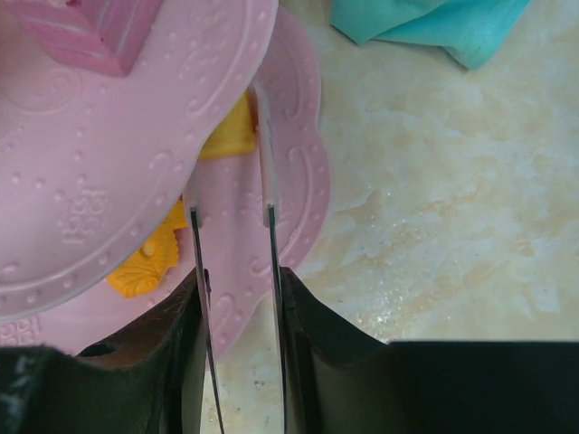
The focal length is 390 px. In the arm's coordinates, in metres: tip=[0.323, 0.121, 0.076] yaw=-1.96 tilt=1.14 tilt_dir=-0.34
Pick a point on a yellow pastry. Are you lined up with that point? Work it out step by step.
Yellow pastry: pixel (137, 276)
Going straight down, the gripper lands at: (258, 287)
Offset right in the image ≈ -0.059 m
Offset up in the image ≈ 0.005 m
Image right, in the arm's axes = (cos(yaw), sin(yaw)) = (cos(-1.96), sin(-1.96)) = (-0.379, -0.925)
Image up, in the arm's axes = (-sin(yaw), cos(yaw)) = (0.925, -0.379)
Move = offset right × image right + offset up × image up = -0.059 × (-0.379, -0.925) + 0.005 × (0.925, -0.379) = (0.027, 0.053) m
Goal = tip + move = (0.323, 0.121) + (0.027, 0.053) = (0.350, 0.174) m
Length of the move = √(0.027² + 0.053²) = 0.059 m
Lined up (within 0.02 m)? 0.059 ≥ 0.02, so no
